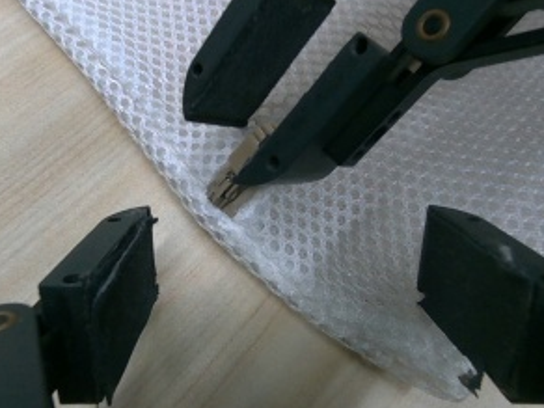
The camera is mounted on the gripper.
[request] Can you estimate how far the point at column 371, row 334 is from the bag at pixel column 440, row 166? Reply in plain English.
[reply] It comes to 2.3 inches.
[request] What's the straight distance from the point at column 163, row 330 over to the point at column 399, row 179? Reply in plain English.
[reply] Somewhere around 3.2 inches.
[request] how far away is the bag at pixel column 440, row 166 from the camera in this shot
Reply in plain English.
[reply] Depth: 5.2 inches.
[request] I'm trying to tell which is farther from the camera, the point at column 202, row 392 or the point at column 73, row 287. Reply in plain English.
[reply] Probably the point at column 202, row 392.
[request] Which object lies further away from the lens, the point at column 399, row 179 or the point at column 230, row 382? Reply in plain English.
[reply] I think the point at column 399, row 179.
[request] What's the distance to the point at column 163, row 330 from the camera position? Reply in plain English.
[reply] Maybe 4.1 inches.
